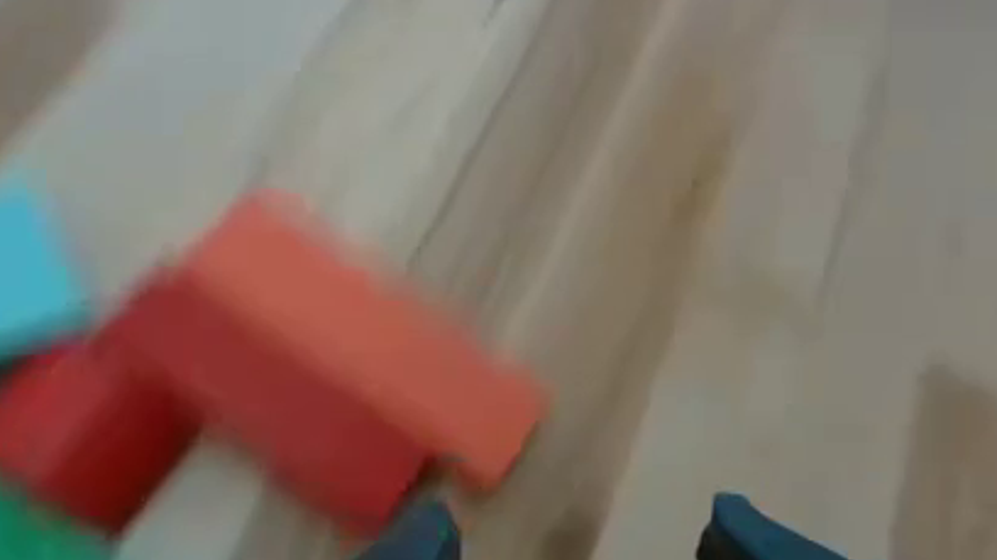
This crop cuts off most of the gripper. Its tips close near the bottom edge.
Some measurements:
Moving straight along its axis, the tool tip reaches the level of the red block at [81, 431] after 4.9 cm.
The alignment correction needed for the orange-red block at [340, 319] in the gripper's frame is 4.9 cm left and 1.0 cm up.
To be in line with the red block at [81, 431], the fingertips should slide 9.5 cm left.
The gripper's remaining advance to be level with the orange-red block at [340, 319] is 8.5 cm.
